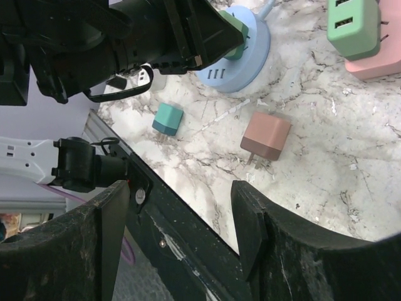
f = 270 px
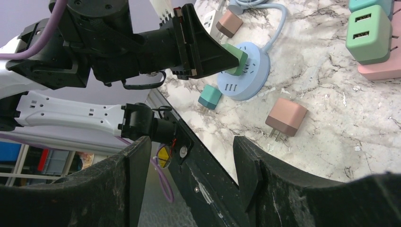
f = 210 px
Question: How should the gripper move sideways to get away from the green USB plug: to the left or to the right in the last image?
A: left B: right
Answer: A

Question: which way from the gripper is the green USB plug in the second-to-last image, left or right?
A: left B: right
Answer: B

